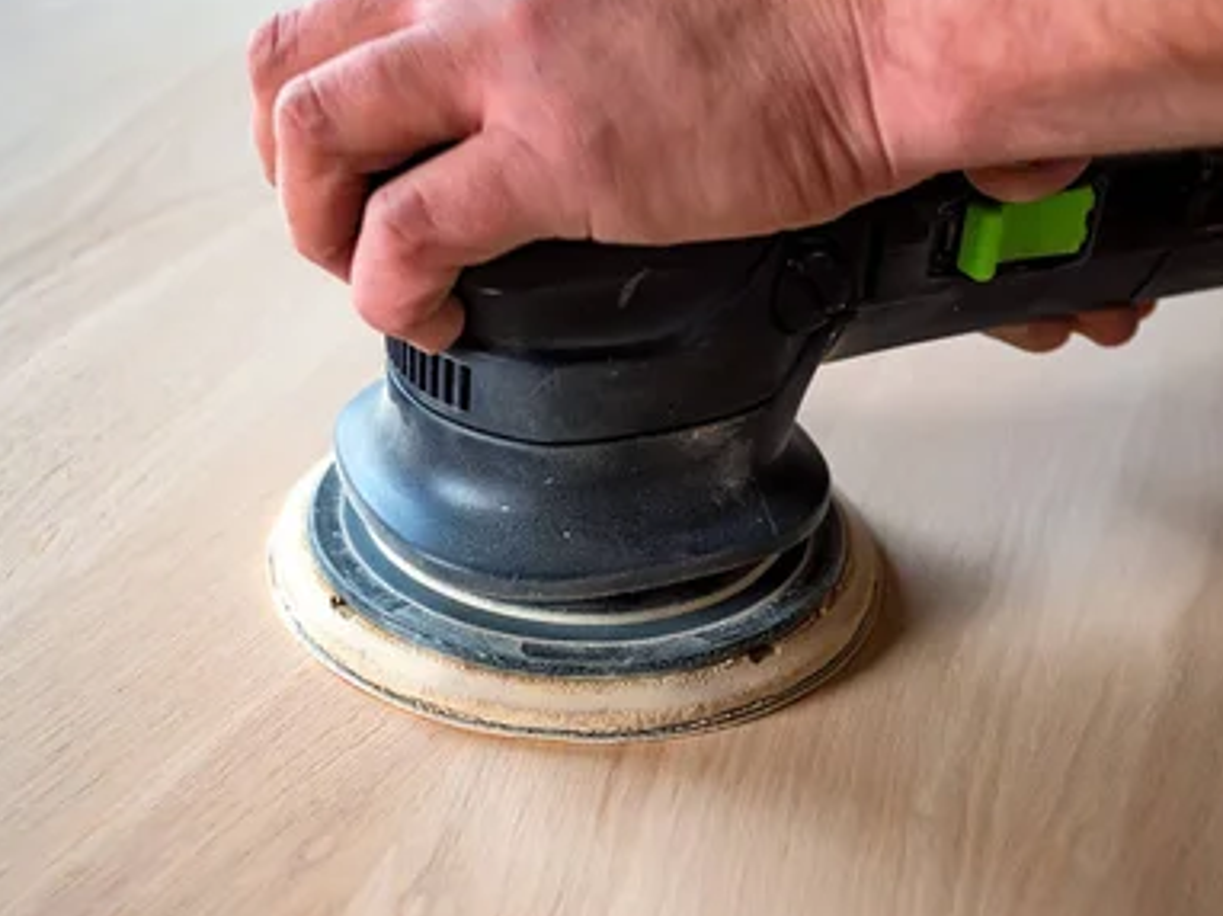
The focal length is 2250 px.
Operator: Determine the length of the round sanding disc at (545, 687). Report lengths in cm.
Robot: 14.0 cm
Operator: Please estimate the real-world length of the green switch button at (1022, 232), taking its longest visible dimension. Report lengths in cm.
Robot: 3.6 cm
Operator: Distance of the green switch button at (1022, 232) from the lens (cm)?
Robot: 56.0 cm
